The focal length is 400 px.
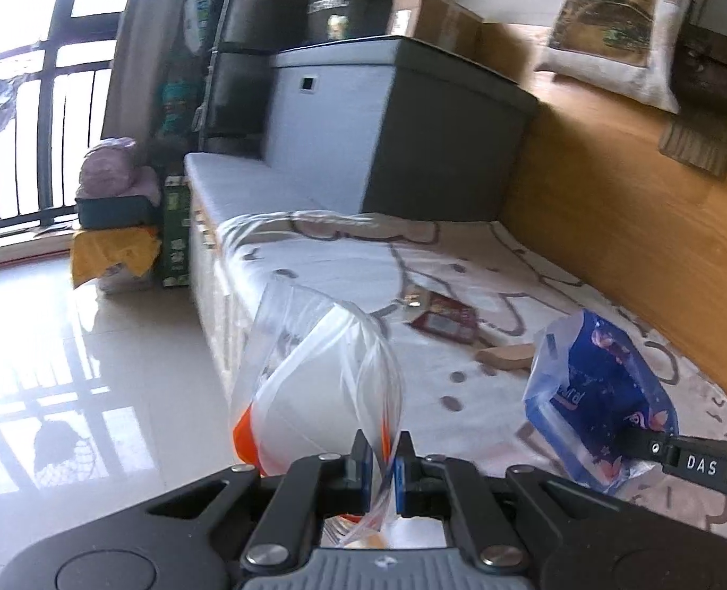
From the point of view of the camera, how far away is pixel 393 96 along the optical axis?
594 millimetres

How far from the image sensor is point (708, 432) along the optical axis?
364 millimetres

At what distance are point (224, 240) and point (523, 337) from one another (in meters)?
0.437

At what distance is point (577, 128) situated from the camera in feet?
2.189

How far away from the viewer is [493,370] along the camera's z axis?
399mm

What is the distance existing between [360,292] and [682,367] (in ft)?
1.766

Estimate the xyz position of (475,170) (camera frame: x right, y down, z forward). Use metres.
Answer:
(0.220, -0.256, 0.752)

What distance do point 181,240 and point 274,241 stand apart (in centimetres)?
95.7

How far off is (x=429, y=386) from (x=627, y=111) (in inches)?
25.65

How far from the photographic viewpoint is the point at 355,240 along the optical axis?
641 mm

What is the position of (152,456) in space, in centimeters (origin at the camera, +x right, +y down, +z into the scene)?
(-50.3, 35.8, 77.8)

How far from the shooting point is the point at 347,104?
0.704 m

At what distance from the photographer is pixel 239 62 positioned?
106.5 centimetres

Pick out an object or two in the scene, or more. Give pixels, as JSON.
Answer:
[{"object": "clear zip bag", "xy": [315, 379]}]

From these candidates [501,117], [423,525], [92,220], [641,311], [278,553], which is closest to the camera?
[278,553]

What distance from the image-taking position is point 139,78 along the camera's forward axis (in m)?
1.298

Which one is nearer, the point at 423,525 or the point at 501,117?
the point at 423,525

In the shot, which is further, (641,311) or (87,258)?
(87,258)
